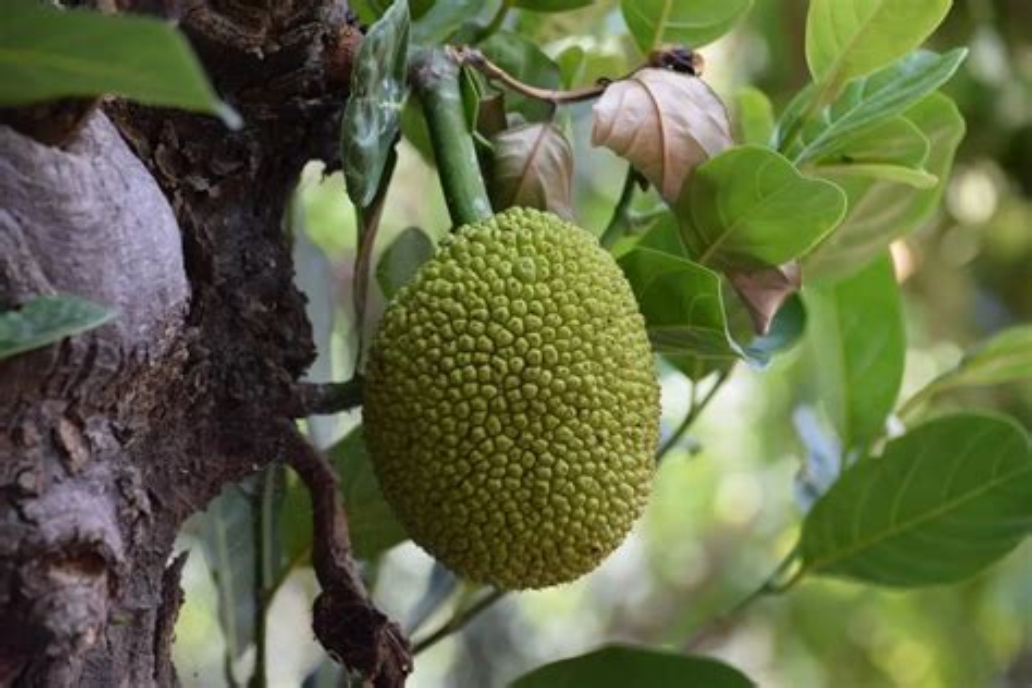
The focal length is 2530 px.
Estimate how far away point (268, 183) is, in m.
1.455
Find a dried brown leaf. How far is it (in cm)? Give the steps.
Pixel: (662, 125)
Edges: (595, 105), (730, 144)
Apparent size = sqrt((730 - 595)**2 + (144 - 105)**2) = 141 px
Physical size ~ 8.1 cm
Depth = focal length * physical size / apparent size = 2530 * 8.1 / 141 = 145.3 cm
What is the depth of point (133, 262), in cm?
124.0
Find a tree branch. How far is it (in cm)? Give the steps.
Pixel: (323, 399)
Edges: (286, 406), (360, 392)
Apparent size = sqrt((360 - 286)**2 + (406 - 392)**2) = 75 px
Physical size ~ 4.3 cm
Depth = focal length * physical size / apparent size = 2530 * 4.3 / 75 = 145.1 cm
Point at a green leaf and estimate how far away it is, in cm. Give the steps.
Pixel: (858, 351)
Edges: (856, 447), (867, 266)
Apparent size = sqrt((867 - 856)**2 + (447 - 266)**2) = 181 px
Physical size ~ 13.5 cm
Depth = focal length * physical size / apparent size = 2530 * 13.5 / 181 = 188.7 cm
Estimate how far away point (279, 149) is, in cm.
145.1
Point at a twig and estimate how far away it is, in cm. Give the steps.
Pixel: (521, 86)
Edges: (449, 53), (597, 96)
Apparent size = sqrt((597 - 449)**2 + (96 - 53)**2) = 154 px
Physical size ~ 9.1 cm
Depth = focal length * physical size / apparent size = 2530 * 9.1 / 154 = 149.5 cm
